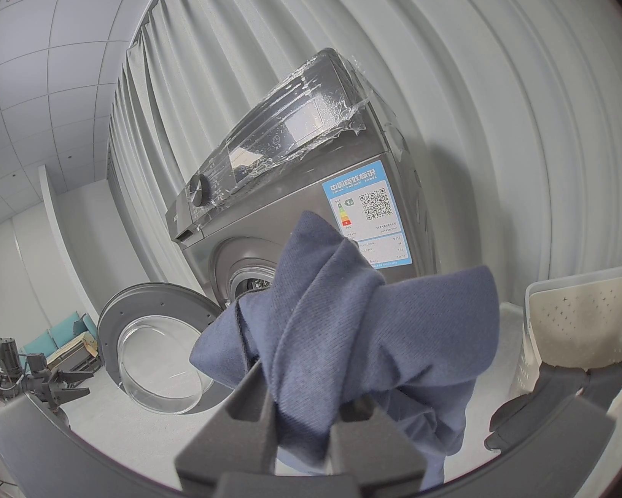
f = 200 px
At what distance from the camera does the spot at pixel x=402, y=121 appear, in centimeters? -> 51.0 centimeters
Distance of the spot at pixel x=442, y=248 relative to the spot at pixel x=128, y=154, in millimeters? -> 2377 millimeters
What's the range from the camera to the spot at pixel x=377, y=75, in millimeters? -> 474 millimeters
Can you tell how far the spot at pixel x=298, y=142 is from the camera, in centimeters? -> 18.5 centimeters
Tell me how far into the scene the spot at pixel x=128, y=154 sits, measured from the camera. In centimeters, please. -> 125.8 centimeters
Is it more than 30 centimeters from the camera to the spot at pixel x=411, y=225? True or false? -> False
